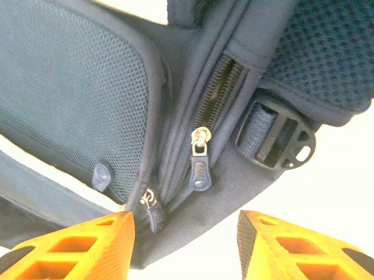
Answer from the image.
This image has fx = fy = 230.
For alignment with the black strap buckle near (278,140), what lateral step should the arm take? Tell me briefly.
=> From here, 1.7 inches to the right.
In gripper-forward terms, how far away is the black strap buckle near (278,140) from the tips? Tell me briefly.
=> Estimated 1.1 inches.
how far is the black strap buckle near (278,140) off the gripper line vertically in the hand cam
Tell me briefly.
=> Looks like 0.9 inches up.
